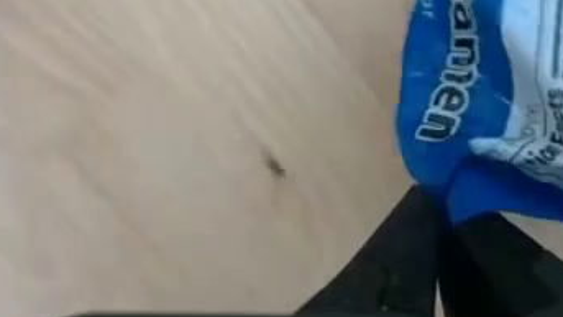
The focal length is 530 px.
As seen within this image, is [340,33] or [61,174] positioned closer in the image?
[340,33]

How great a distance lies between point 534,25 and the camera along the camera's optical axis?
8.7 cm

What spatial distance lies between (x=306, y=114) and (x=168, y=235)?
55 millimetres

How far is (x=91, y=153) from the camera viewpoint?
0.548ft

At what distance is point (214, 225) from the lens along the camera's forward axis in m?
0.160

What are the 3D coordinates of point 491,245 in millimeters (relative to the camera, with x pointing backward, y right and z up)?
(-73, 30, -12)

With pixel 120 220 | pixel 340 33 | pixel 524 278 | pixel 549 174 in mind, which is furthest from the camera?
pixel 120 220

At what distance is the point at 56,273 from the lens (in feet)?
0.580

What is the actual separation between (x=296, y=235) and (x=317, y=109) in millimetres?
36

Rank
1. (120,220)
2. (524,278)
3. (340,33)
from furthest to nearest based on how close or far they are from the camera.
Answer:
(120,220) > (340,33) > (524,278)

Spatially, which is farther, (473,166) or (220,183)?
(220,183)

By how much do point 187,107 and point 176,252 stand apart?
42 mm

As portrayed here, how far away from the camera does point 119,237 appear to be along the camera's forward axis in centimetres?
16.9

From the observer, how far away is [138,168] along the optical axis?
16.4 cm

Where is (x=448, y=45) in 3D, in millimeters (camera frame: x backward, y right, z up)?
(-95, 31, 21)

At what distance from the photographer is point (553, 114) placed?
8.8 cm

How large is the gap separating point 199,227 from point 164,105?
36mm

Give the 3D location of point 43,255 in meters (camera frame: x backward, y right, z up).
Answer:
(-0.177, -0.070, -0.028)

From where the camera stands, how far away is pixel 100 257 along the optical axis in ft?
0.564

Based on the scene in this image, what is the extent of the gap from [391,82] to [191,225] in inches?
2.79

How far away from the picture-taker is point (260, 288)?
16.0 centimetres

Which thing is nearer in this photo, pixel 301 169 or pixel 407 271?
pixel 407 271
